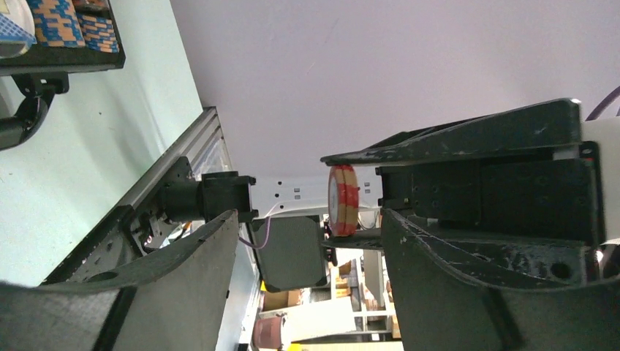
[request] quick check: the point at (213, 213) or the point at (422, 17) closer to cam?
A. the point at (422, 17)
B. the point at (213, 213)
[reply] B. the point at (213, 213)
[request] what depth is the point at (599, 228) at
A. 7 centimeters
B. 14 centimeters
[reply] B. 14 centimeters
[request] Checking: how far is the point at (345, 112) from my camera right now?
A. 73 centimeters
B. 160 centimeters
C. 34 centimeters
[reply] A. 73 centimeters
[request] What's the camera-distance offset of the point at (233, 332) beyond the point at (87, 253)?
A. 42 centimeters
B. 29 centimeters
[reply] A. 42 centimeters
